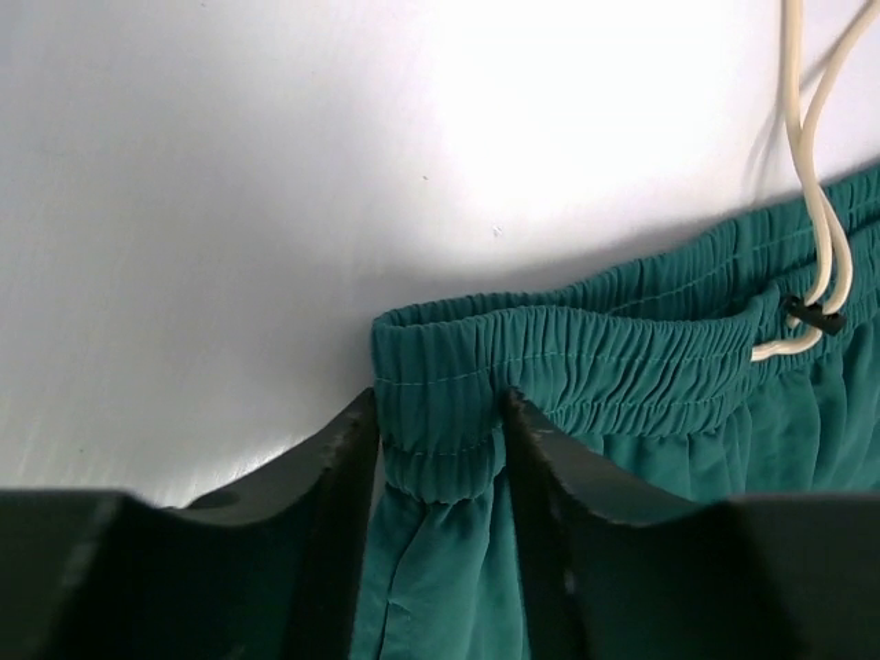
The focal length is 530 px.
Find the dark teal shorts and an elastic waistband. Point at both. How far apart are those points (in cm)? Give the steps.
Dark teal shorts: at (634, 356), depth ~ 17.3 cm
Elastic waistband: at (597, 349), depth ~ 16.7 cm
Gap in the image plane ~ 1.4 cm
Depth gap = 17.3 - 16.7 = 0.6 cm
Straight-line distance = sqrt(gap in the image plane**2 + depth gap**2) = sqrt(1.4**2 + 0.6**2) = 1.5 cm
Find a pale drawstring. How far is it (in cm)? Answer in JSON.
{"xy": [832, 246], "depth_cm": 21.2}
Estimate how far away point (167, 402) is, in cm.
12.3
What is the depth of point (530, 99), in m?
0.15
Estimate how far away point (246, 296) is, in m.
0.13
